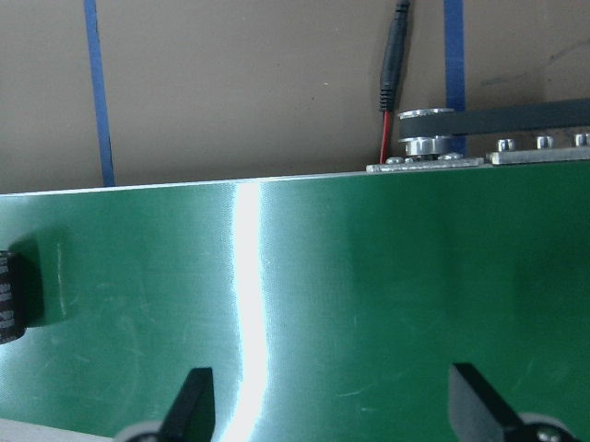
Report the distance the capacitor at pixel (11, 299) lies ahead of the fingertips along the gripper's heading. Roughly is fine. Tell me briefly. The approach depth from the fingertips to the capacitor at pixel (11, 299) is about 9 cm.
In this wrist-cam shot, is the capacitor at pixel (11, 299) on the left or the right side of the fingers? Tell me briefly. For alignment with the capacitor at pixel (11, 299), the direction of travel is left.
